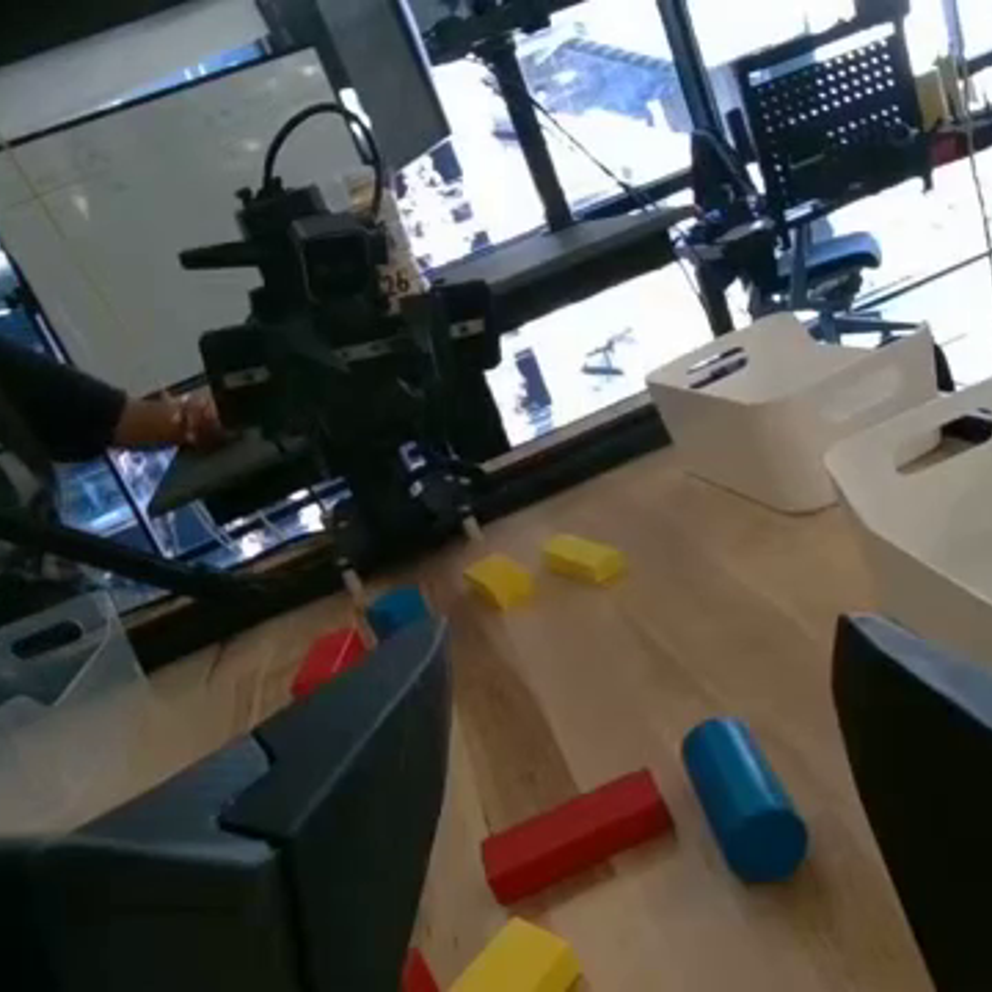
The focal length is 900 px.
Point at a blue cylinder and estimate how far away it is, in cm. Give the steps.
Location: (756, 825)
Endpoints: (705, 722), (782, 878)
Apparent span = sqrt((782 - 705)^2 + (878 - 722)^2) = 174 px
Actual span: about 6.5 cm
Distance = focal length * actual span / apparent span = 900 * 6.5 / 174 = 33.6 cm
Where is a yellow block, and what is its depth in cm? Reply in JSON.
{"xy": [585, 560], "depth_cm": 59.3}
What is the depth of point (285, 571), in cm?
78.5
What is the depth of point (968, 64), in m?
2.707
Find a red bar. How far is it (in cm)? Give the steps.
Location: (546, 850)
Endpoints: (488, 875), (659, 798)
Apparent span = sqrt((659 - 488)^2 + (875 - 798)^2) = 188 px
Actual span: about 7.3 cm
Distance = focal length * actual span / apparent span = 900 * 7.3 / 188 = 34.9 cm
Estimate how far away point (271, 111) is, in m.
2.923
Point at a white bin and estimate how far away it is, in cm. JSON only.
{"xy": [756, 422], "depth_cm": 55.1}
